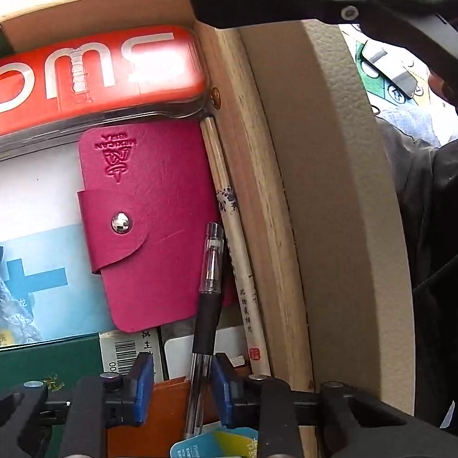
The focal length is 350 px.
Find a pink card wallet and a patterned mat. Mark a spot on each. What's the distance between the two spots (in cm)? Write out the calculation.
Pink card wallet: pixel (149, 225), depth ≈ 16.4 cm
Patterned mat: pixel (391, 86), depth ≈ 55.5 cm
Difference in the image plane ≈ 59.7 cm
Depth difference = 55.5 − 16.4 = 39.1 cm
Straight-line distance = √(difference in the image plane² + depth difference²) = √(59.7² + 39.1²) = 71.4 cm
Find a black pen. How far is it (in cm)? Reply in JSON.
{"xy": [207, 319], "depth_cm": 16.4}
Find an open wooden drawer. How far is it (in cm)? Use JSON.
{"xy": [274, 225], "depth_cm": 13.8}
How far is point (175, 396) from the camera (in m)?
0.166
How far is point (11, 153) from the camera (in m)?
0.164
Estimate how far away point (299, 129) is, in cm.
11.2
